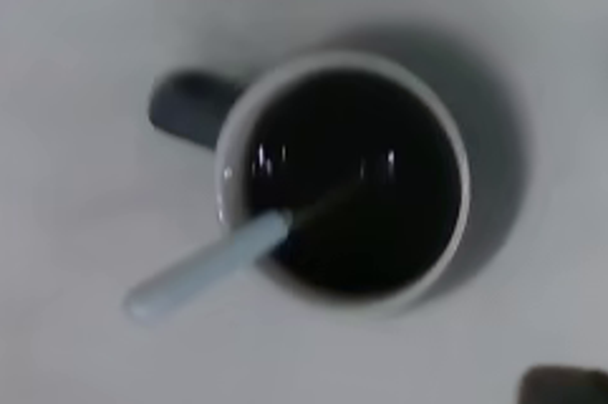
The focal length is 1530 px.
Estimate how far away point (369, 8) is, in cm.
54.4
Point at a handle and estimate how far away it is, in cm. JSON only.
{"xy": [190, 104], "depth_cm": 54.3}
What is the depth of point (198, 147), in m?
0.573
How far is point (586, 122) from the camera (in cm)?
52.2
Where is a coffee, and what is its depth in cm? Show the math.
Position in the image: (346, 124)
Endpoints: (351, 71), (351, 296)
Size in pixels = 296 − 71 = 225 px
True size ≈ 7.1 cm
Distance from the camera = focal length × true size ÷ size in pixels = 1530 × 7.1 ÷ 225 = 48.3 cm
